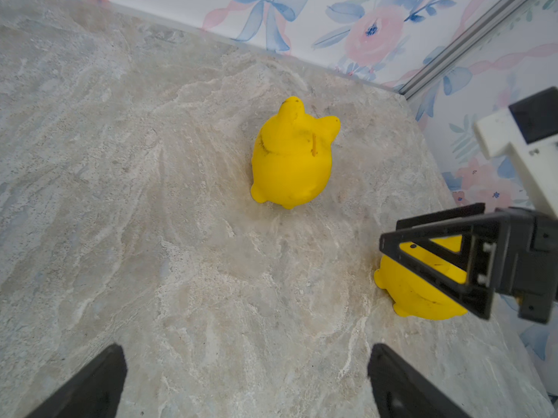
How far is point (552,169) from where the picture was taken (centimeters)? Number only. 20
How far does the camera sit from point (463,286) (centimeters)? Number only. 20
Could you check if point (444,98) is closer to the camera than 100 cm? Yes
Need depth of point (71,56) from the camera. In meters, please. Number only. 0.28
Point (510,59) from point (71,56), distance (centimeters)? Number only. 82
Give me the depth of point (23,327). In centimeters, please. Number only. 18
